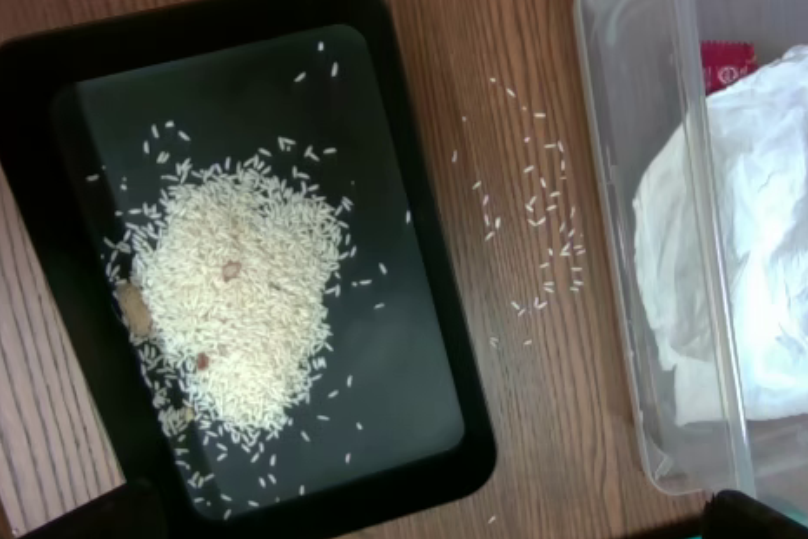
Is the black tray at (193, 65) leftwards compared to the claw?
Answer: yep
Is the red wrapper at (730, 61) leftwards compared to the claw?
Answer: nope
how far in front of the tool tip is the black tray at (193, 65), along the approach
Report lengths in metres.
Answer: 0.244m or so.
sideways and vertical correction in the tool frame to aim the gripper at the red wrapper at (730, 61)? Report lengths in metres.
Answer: The gripper should go 0.152m to the right and 0.062m up.
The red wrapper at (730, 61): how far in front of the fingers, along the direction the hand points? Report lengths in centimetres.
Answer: 24.5cm along the approach axis.
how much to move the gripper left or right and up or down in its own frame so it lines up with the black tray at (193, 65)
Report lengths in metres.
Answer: In the end effector's frame, pointing the fingers straight at the black tray at (193, 65) calls for a shift of 0.125m to the left and 0.060m up.
